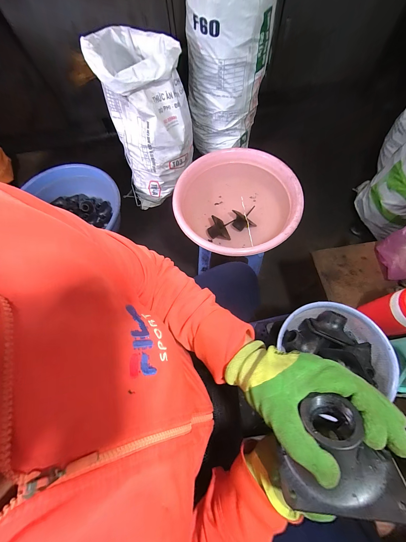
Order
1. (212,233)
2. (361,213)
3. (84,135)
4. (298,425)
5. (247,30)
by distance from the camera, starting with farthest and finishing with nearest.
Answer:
1. (84,135)
2. (361,213)
3. (247,30)
4. (212,233)
5. (298,425)

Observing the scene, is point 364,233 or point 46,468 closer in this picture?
point 46,468

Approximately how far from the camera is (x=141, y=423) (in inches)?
7.29

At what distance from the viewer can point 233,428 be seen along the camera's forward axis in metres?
0.356

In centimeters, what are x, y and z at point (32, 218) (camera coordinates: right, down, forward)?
(-12.9, -4.0, 16.9)

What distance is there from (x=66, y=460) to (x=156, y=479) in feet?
0.272

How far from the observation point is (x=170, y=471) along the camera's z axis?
0.192m

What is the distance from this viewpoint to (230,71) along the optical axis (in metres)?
1.054

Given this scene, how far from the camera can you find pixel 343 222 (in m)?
1.436

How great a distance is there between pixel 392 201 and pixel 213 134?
1010 mm

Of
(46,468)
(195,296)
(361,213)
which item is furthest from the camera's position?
(361,213)

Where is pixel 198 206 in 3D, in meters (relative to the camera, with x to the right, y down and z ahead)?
(-0.016, -0.242, 0.832)

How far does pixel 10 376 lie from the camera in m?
0.126

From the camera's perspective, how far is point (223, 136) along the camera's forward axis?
4.420 ft

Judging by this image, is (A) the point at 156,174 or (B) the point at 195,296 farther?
(A) the point at 156,174

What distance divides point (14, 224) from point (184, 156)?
1.228m

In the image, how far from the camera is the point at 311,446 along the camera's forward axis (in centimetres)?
16.9

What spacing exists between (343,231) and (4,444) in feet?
5.540

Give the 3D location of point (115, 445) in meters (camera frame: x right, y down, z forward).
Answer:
(-0.064, 0.127, 0.161)

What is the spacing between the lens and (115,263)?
23.9 cm

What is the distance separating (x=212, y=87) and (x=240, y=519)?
1.494 meters

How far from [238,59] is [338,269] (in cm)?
104.3

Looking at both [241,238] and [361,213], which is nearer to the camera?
[241,238]
